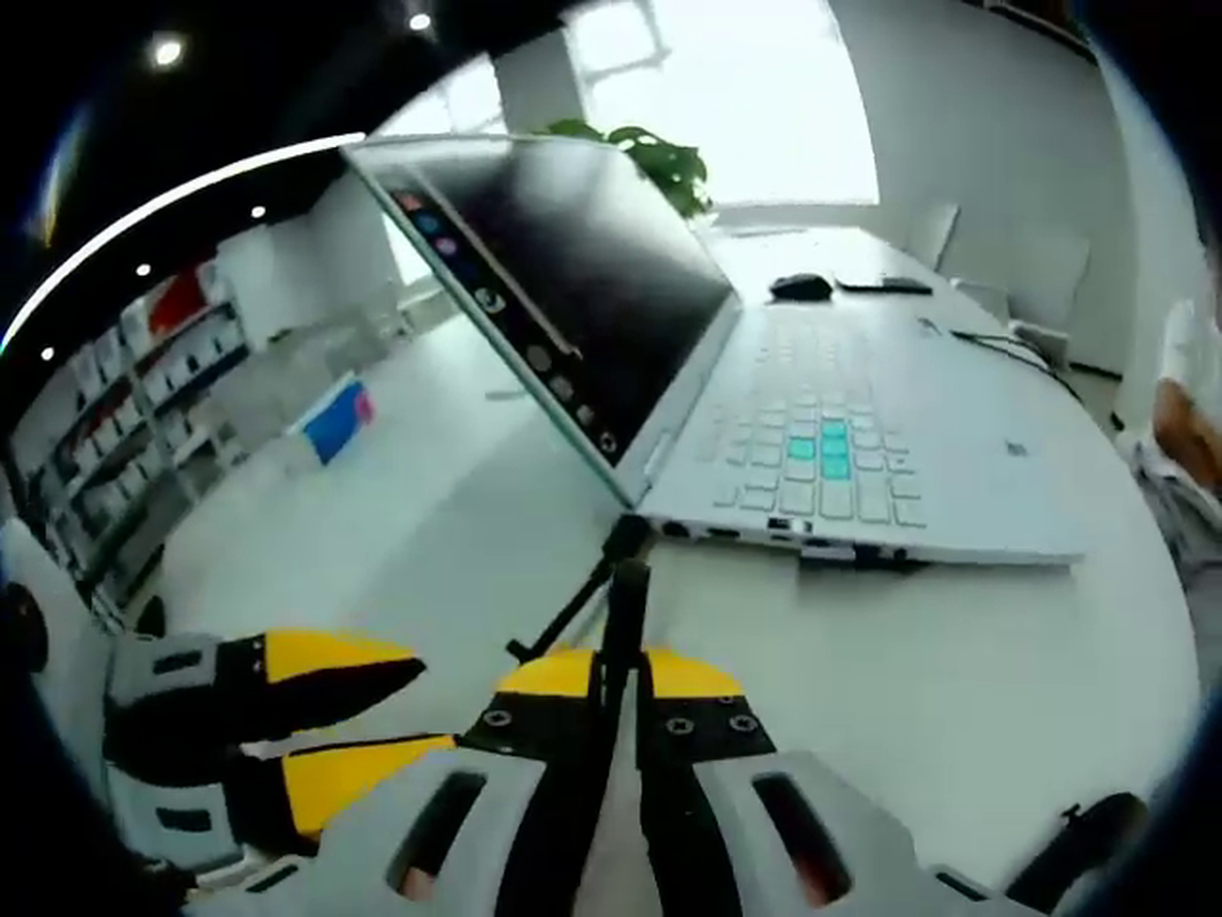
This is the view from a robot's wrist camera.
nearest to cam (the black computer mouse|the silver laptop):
silver laptop
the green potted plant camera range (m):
0.521
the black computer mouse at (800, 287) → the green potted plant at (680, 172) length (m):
0.268
